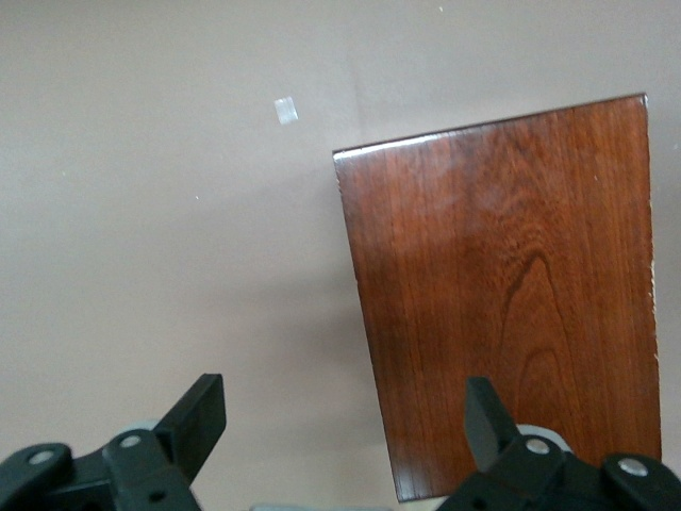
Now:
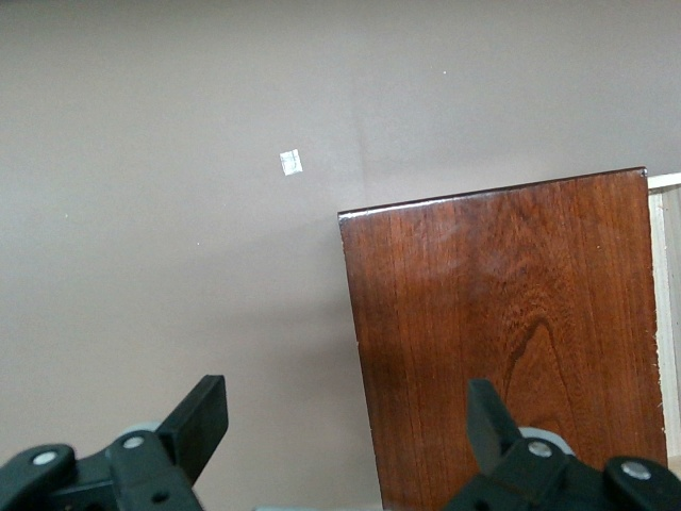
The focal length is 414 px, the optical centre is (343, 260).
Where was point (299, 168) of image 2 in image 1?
[295, 116]
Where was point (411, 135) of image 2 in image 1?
[407, 78]
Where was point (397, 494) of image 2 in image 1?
[399, 426]
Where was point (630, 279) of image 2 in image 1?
[627, 210]
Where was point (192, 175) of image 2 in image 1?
[186, 127]
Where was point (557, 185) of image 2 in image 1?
[554, 116]
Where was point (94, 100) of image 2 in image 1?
[81, 52]
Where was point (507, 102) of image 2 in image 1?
[506, 39]
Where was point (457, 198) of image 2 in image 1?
[452, 133]
